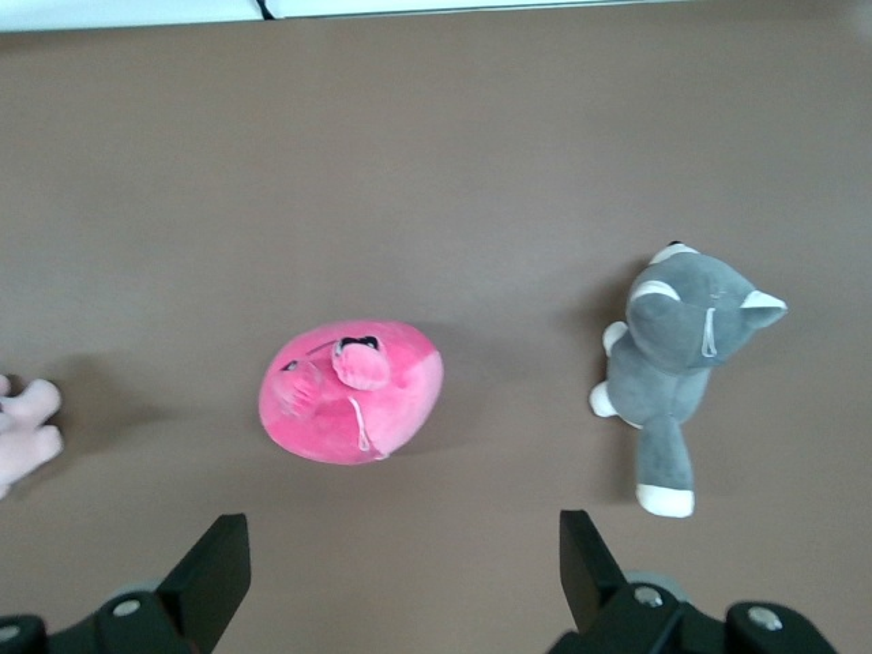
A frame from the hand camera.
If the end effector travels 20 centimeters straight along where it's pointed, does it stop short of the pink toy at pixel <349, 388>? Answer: Yes
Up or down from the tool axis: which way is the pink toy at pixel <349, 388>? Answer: It's down.
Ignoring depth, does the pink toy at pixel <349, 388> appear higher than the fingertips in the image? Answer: Yes.
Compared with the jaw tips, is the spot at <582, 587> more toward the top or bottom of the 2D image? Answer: The spot at <582, 587> is nearer the bottom of the 2D image than the jaw tips.
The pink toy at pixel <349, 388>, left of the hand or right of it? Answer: Easy: left.
